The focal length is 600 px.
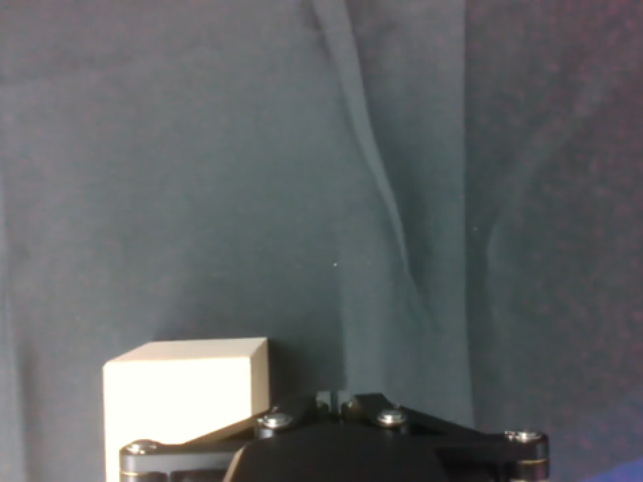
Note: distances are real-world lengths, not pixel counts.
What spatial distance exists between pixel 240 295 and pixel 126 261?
60mm

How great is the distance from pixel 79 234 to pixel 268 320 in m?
0.104

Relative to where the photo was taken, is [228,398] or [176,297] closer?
[228,398]

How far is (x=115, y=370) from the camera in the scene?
9.81 inches

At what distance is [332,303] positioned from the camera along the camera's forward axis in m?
0.304

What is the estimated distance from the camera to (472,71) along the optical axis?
0.304 meters

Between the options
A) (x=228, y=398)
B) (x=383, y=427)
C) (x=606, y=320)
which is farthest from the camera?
(x=606, y=320)

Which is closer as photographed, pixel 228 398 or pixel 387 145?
pixel 228 398

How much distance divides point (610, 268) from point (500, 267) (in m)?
0.054

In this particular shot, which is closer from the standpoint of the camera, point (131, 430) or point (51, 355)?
point (131, 430)

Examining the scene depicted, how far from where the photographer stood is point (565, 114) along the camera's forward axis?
0.301 meters

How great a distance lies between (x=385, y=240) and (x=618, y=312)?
0.397 ft

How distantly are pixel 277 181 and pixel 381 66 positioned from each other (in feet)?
0.258

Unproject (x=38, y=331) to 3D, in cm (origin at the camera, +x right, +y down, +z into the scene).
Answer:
(-14.1, 4.5, 31.0)

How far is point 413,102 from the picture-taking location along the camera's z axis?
30.5 centimetres

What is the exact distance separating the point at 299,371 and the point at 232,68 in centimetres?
15.7

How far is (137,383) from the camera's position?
248 mm

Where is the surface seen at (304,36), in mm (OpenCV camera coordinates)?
(-8, -104, 308)

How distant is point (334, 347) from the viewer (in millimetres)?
303

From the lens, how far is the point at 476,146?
303 millimetres

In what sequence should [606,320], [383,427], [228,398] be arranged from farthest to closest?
[606,320], [228,398], [383,427]

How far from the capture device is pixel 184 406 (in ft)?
0.811

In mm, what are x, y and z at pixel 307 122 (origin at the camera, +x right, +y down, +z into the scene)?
(-7, -60, 307)
